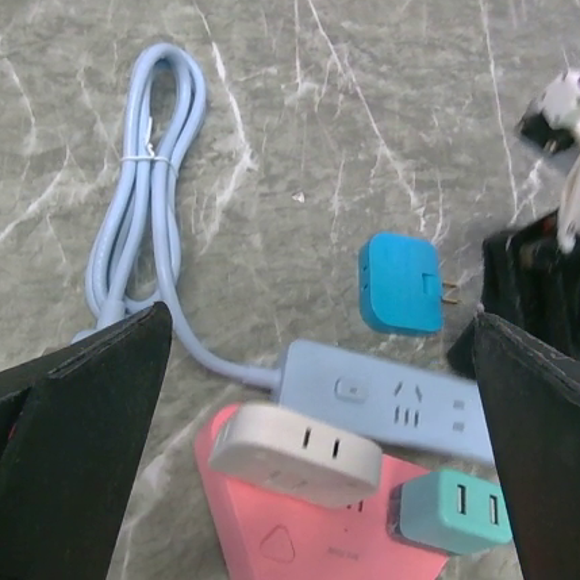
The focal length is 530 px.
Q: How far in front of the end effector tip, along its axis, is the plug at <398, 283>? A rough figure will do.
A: 12 centimeters
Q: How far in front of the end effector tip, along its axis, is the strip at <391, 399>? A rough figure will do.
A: 4 centimeters
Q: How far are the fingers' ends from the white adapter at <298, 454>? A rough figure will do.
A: 8 centimeters
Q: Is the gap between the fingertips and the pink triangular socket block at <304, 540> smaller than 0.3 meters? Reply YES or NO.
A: YES
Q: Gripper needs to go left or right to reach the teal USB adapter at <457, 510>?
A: Right
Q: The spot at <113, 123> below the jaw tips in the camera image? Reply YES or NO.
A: NO
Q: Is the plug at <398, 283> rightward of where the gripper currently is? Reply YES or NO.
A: YES
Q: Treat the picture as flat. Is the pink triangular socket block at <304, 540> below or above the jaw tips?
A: Below
